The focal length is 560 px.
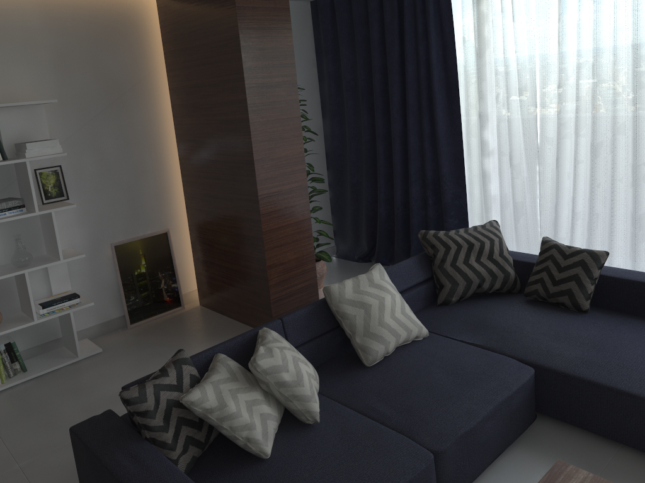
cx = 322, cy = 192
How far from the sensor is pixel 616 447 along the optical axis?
253 cm

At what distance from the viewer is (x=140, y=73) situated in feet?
14.4

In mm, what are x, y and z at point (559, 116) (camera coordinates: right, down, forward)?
(1641, -526, 3851)

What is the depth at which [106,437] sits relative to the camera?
2.11 metres

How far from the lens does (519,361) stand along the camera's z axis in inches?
110

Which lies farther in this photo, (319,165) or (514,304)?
(319,165)

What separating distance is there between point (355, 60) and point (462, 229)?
2.17m

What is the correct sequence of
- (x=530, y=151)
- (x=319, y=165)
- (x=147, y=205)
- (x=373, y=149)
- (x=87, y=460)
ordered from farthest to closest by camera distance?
(x=319, y=165)
(x=373, y=149)
(x=147, y=205)
(x=530, y=151)
(x=87, y=460)

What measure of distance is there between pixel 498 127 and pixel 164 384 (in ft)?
10.2

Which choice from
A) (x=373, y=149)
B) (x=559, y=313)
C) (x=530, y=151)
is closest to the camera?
(x=559, y=313)

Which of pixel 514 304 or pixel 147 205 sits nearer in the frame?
pixel 514 304

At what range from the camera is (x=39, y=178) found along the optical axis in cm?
392

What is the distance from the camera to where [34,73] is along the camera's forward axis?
3.87 metres

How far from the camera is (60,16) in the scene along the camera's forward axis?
396cm

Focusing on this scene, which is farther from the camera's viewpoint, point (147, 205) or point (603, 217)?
point (147, 205)

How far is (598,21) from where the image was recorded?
3.57 m

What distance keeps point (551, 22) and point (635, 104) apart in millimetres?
805

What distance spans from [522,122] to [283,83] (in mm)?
1776

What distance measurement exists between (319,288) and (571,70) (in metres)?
2.64

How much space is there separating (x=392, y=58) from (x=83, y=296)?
313 cm

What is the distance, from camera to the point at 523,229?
428cm

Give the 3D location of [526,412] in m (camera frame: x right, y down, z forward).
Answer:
(0.97, 1.05, 2.64)

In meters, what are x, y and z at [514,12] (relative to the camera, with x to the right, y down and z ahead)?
(1.37, -1.28, 3.97)
